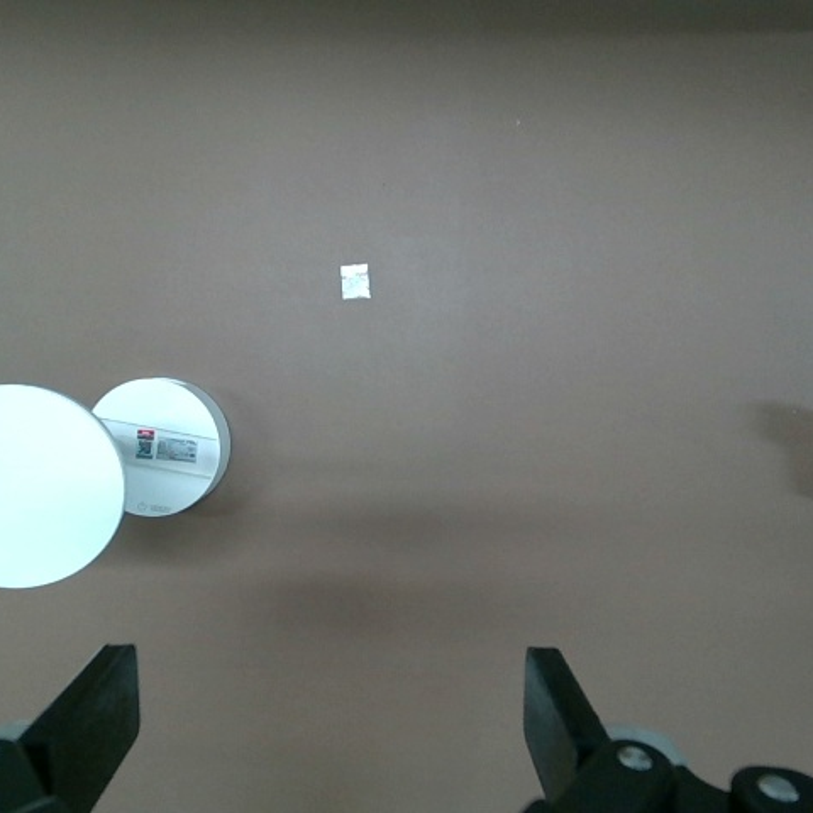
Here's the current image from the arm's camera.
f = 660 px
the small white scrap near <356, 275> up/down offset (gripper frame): 14.6 cm up
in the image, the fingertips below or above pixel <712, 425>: below
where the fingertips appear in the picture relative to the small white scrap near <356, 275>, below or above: below
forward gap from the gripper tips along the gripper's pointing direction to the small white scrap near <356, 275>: 42.2 cm
